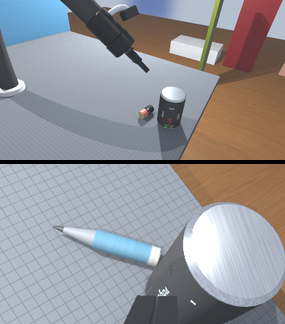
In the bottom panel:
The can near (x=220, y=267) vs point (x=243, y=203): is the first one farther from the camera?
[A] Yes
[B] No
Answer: B
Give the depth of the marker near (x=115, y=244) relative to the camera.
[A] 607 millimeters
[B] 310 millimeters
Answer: B
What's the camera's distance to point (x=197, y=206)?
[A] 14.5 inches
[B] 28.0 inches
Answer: A
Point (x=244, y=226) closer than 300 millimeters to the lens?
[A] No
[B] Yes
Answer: B
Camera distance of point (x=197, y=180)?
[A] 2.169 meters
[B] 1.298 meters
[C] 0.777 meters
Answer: B
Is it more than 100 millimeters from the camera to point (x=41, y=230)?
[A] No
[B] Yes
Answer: B
